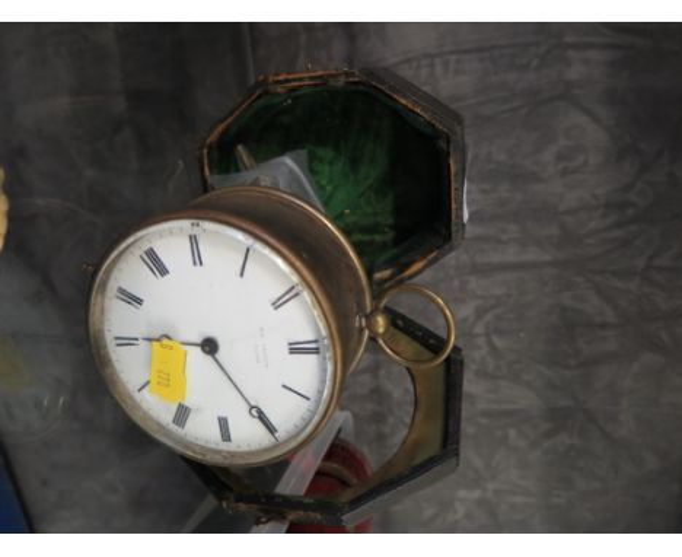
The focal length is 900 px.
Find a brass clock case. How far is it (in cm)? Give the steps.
Pixel: (316, 277)
Endpoints: (147, 432), (331, 225)
Span in pixels = sqrt((331 - 147)^2 + (432 - 225)^2) = 277 px
Real span: about 7.4 cm
Distance = focal length * real span / span in pixels = 900 * 7.4 / 277 = 24.0 cm
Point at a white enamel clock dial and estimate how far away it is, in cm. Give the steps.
Pixel: (216, 333)
Endpoints: (120, 245), (309, 429)
Span in pixels = sqrt((309 - 120)^2 + (429 - 245)^2) = 264 px
Real span: about 6.9 cm
Distance = focal length * real span / span in pixels = 900 * 6.9 / 264 = 23.5 cm
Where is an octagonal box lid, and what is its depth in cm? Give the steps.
Pixel: (359, 161)
Endpoints: (248, 94), (464, 225)
Span in pixels = sqrt((464 - 248)^2 + (225 - 94)^2) = 253 px
Real span: about 8.6 cm
Distance = focal length * real span / span in pixels = 900 * 8.6 / 253 = 30.6 cm
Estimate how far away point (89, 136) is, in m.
0.336
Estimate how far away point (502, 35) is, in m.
0.349
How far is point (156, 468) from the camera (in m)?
0.401
